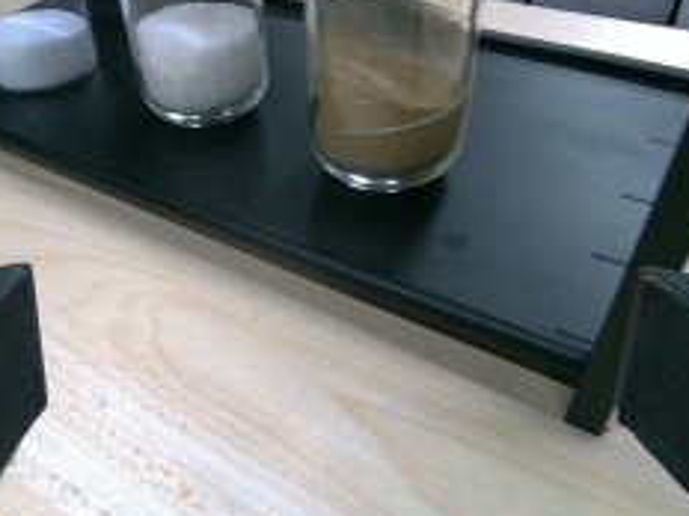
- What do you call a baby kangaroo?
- A joey
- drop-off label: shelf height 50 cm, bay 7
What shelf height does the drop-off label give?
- 50 cm
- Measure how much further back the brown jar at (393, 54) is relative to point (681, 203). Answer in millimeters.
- That's about 70 millimeters.
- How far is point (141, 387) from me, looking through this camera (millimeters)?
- It's roughly 191 millimeters from the lens.
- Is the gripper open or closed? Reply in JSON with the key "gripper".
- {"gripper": "open"}
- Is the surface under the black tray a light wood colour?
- Yes, it is.
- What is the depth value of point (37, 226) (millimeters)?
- 248 millimeters or so.
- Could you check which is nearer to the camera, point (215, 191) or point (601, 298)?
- Point (601, 298), I think.
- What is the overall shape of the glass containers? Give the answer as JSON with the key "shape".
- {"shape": "cylindrical"}
